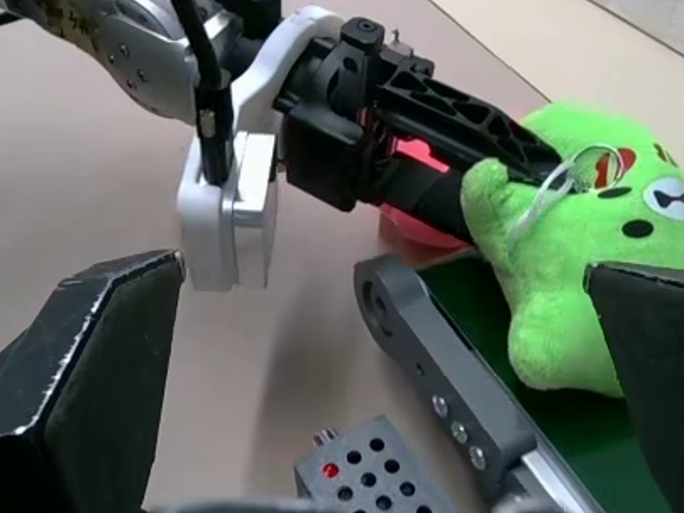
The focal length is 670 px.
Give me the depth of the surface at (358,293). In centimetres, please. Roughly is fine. 27cm.
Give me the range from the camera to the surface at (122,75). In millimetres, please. 262mm.
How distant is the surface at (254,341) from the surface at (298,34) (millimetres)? 135mm.
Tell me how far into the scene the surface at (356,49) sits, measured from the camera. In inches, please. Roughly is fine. 10in.
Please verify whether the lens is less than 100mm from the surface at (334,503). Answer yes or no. No.
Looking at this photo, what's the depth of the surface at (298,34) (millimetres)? 245mm.
